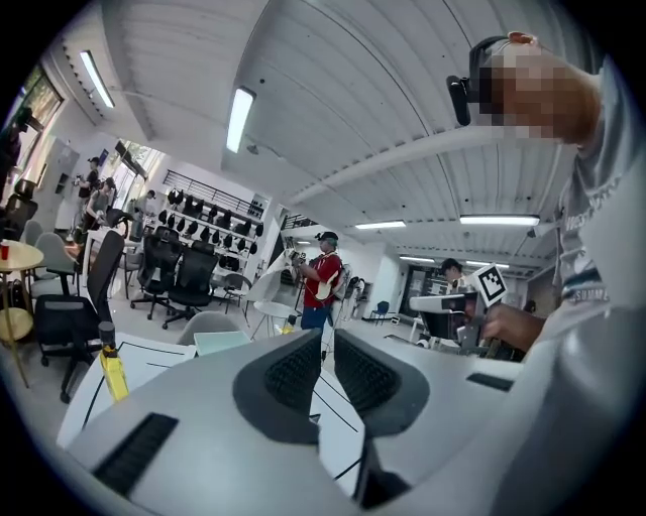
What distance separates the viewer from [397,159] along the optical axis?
5.119 feet

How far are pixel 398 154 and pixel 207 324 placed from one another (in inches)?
93.29

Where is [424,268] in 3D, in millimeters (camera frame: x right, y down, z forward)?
(3623, 376, 4992)

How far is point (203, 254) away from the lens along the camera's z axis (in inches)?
74.00

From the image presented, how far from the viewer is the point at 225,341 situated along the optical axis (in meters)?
0.379

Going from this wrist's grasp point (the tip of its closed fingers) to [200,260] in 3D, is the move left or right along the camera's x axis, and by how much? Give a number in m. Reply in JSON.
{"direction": "left", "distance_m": 1.801}

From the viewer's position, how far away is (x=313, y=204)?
3.973 meters

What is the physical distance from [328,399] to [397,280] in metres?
5.601

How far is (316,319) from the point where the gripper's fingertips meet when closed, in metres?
1.713

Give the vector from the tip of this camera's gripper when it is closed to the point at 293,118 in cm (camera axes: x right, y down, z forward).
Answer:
(-41.1, -182.7, 139.1)

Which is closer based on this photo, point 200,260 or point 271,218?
point 200,260

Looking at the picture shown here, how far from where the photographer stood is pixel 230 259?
276.9 centimetres

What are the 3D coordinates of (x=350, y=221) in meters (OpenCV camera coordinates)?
(0.756, -1.100, 4.391)

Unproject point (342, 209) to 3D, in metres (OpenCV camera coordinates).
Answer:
(0.450, -1.268, 3.790)

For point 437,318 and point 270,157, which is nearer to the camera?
point 437,318

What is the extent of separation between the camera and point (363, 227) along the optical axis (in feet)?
11.332

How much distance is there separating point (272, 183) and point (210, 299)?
9.538 feet

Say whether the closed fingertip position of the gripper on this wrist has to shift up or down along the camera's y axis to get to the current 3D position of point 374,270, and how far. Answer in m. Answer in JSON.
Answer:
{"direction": "down", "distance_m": 0.359}

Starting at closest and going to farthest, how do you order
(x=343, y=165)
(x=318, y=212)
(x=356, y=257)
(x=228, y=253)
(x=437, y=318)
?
(x=437, y=318), (x=343, y=165), (x=228, y=253), (x=318, y=212), (x=356, y=257)

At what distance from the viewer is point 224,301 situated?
9.096ft

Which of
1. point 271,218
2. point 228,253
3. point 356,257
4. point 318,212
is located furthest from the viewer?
point 356,257

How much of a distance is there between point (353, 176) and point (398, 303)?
4.975 meters

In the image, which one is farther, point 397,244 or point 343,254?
point 343,254

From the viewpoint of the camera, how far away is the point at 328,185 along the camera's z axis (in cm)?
266.6

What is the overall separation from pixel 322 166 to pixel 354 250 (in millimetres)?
3660

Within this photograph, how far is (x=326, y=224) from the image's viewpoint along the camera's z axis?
4733 millimetres

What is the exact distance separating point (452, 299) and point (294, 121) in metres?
2.360
